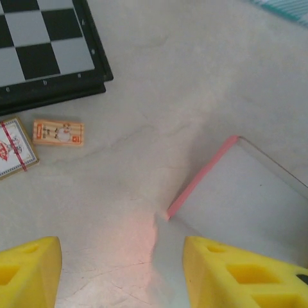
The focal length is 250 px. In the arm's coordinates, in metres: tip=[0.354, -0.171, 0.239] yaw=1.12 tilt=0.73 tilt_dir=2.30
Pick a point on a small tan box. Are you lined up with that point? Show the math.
Small tan box: pixel (58, 132)
Where the gripper would land if lowered straight down: (60, 222)
Gap right in the image ≈ -0.008 m
Gap up in the image ≈ 0.104 m
Image right, in the arm's axes = (cos(yaw), sin(yaw)) = (cos(1.12), sin(1.12)) = (0.436, 0.900)
Image up, in the arm's axes = (-sin(yaw), cos(yaw)) = (-0.900, 0.436)
Move = gap right * image right + gap up * image up = -0.008 * (0.436, 0.900) + 0.104 * (-0.900, 0.436) = (-0.097, 0.038) m
Target = tip + move = (0.354, -0.171) + (-0.097, 0.038) = (0.257, -0.133) m
Distance to move = sqrt((-0.097)^2 + 0.038^2) = 0.104 m
Lined up (within 0.02 m)? 0.104 >= 0.02, so no
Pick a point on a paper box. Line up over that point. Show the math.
Paper box: pixel (246, 192)
Where the gripper would land if lowered straight down: (60, 222)
Gap right in the image ≈ 0.275 m
Gap up in the image ≈ 0.038 m
Image right, in the arm's axes = (cos(yaw), sin(yaw)) = (cos(1.12), sin(1.12)) = (0.436, 0.900)
Image up, in the arm's axes = (-sin(yaw), cos(yaw)) = (-0.900, 0.436)
Move = gap right * image right + gap up * image up = 0.275 * (0.436, 0.900) + 0.038 * (-0.900, 0.436) = (0.086, 0.264) m
Target = tip + move = (0.354, -0.171) + (0.086, 0.264) = (0.440, 0.093) m
Distance to move = sqrt(0.086^2 + 0.264^2) = 0.278 m
Already lined up (within 0.02 m)? 0.278 >= 0.02, so no
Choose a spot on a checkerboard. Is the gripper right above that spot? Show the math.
Checkerboard: pixel (1, 51)
Where the gripper would land if lowered straight down: (60, 222)
Gap right in the image ≈ -0.074 m
Gap up in the image ≈ 0.181 m
Image right, in the arm's axes = (cos(yaw), sin(yaw)) = (cos(1.12), sin(1.12)) = (0.436, 0.900)
Image up, in the arm's axes = (-sin(yaw), cos(yaw)) = (-0.900, 0.436)
Move = gap right * image right + gap up * image up = -0.074 * (0.436, 0.900) + 0.181 * (-0.900, 0.436) = (-0.195, 0.012) m
Target = tip + move = (0.354, -0.171) + (-0.195, 0.012) = (0.159, -0.159) m
Distance to move = sqrt((-0.195)^2 + 0.012^2) = 0.195 m
Lined up (within 0.02 m)? 0.195 >= 0.02, so no
